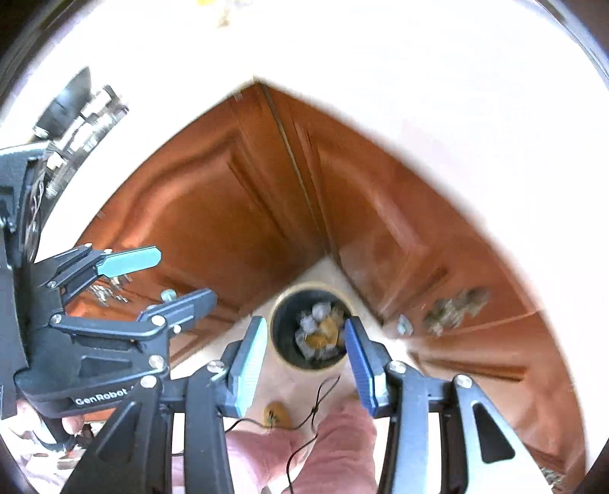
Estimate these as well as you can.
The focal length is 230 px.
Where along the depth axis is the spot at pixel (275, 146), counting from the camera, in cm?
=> Around 31.0 centimetres
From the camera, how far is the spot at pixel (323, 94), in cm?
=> Around 15.2 centimetres
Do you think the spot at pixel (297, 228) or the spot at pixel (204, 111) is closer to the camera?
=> The spot at pixel (204, 111)
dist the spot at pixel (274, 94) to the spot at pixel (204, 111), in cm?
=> Around 8.0 centimetres
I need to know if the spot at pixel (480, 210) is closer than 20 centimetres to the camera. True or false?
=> True
